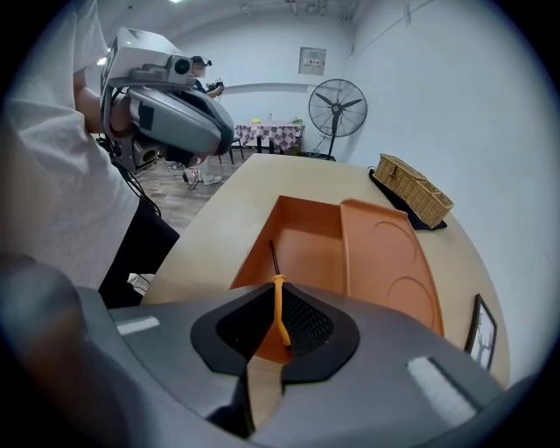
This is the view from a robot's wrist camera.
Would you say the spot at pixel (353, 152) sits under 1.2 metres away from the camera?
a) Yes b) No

b

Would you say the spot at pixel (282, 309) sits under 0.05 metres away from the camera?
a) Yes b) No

b

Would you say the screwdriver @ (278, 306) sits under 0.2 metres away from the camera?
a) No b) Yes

b

